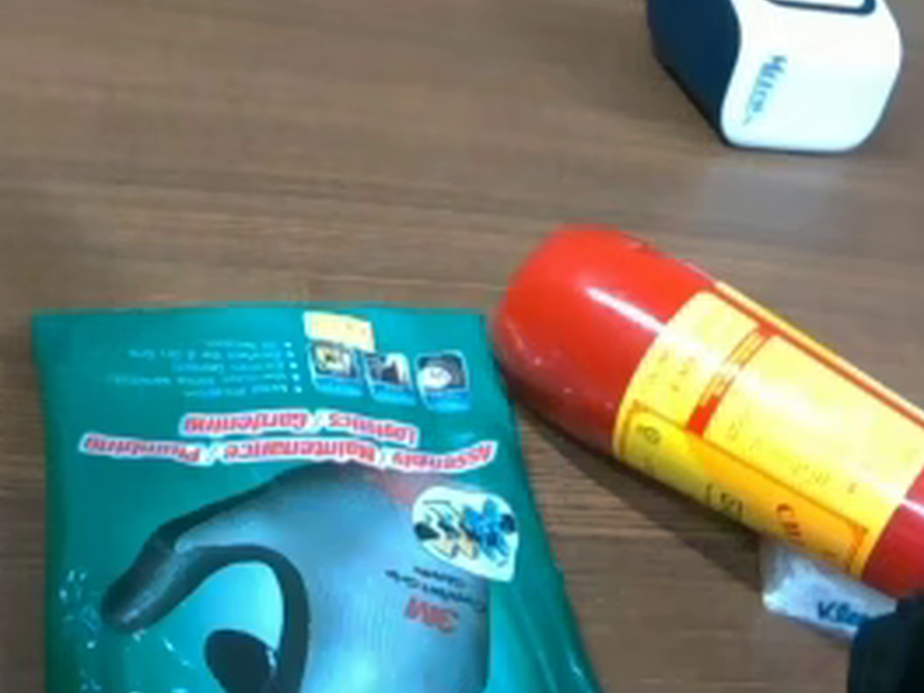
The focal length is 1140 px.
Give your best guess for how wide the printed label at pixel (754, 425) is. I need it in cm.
5.0 centimeters
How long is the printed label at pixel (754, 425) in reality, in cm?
7.2 centimeters
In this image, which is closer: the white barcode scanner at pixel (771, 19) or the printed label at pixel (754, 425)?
the printed label
